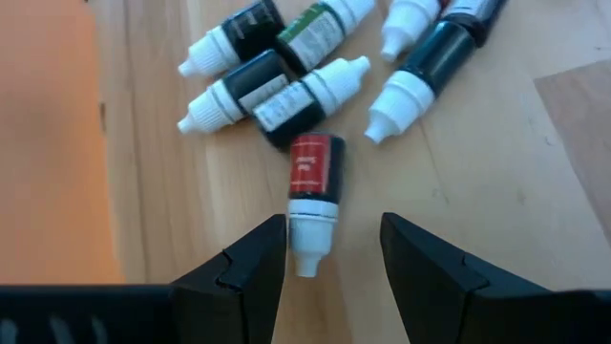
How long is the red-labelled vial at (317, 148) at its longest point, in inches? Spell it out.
Two inches.

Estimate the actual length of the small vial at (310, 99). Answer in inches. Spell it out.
Two inches.

